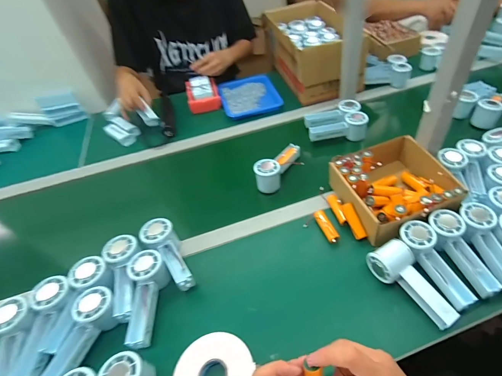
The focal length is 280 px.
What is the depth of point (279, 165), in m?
0.641
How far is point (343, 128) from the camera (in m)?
0.728
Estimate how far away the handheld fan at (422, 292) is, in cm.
45.9
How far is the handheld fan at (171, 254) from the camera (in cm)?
52.5
